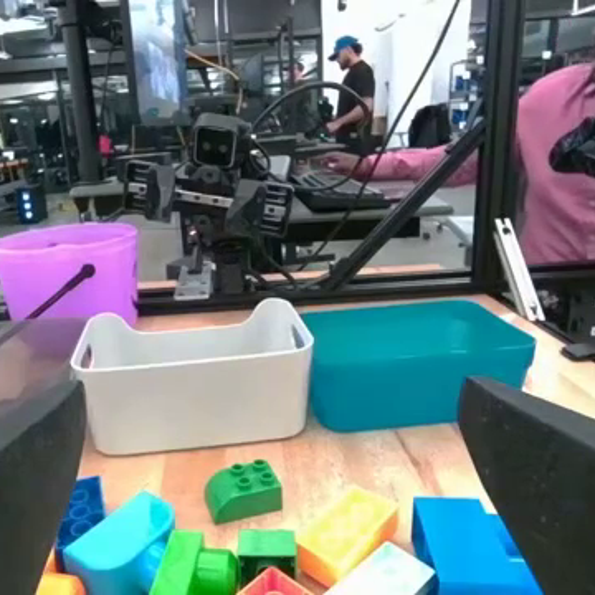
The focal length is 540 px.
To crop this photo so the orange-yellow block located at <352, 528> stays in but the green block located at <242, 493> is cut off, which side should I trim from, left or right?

left

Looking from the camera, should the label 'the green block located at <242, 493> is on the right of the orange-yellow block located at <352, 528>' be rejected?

yes

